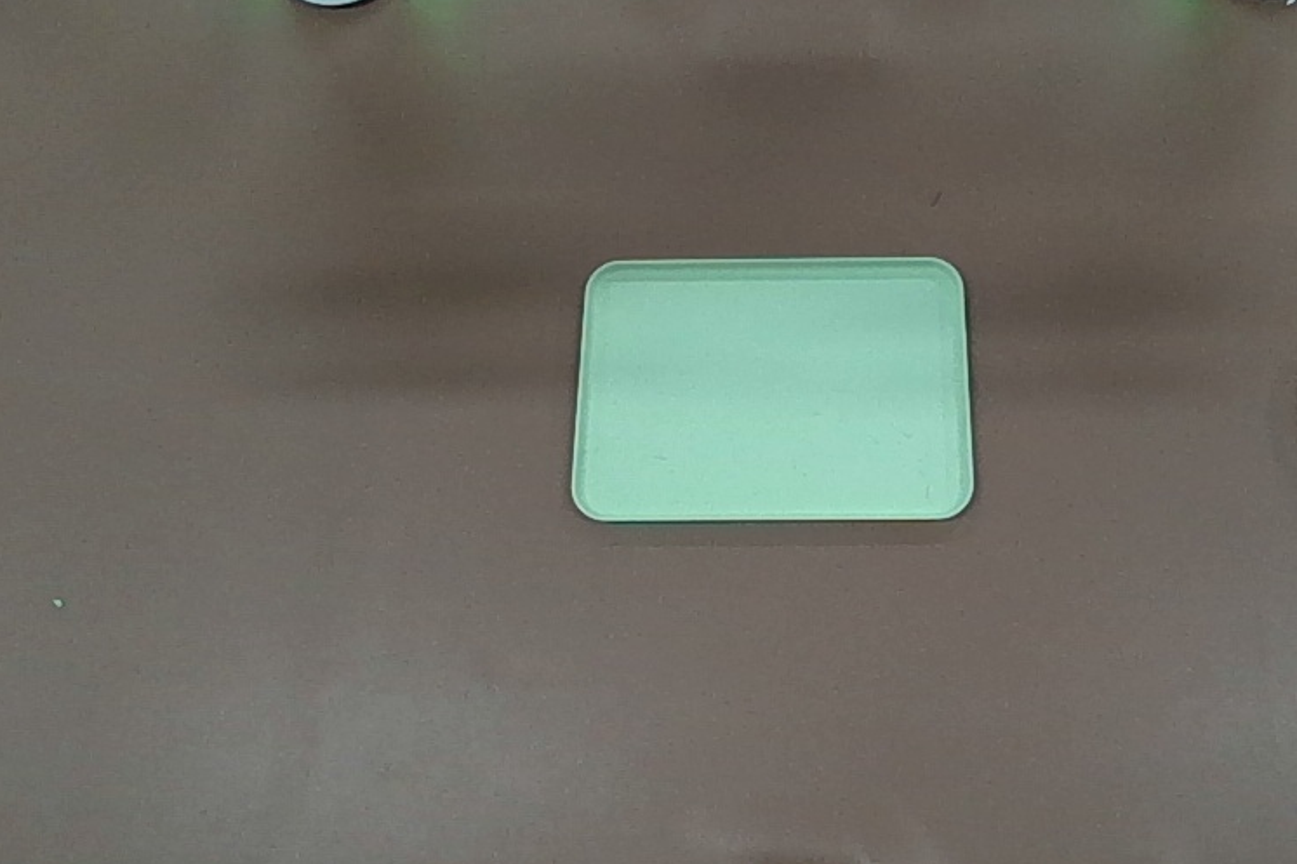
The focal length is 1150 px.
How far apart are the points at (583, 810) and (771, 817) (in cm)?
16.4
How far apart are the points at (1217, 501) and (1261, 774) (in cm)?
24.2
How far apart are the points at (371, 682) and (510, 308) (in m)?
0.380
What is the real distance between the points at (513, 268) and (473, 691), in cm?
42.0
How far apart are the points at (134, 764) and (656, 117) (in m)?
0.792
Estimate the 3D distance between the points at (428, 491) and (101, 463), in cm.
32.5
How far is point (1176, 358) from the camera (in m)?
1.135
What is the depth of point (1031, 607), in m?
1.055
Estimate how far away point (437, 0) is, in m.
1.315
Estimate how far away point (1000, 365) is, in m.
1.136
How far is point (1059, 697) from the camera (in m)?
1.025
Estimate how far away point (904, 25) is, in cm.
127.8
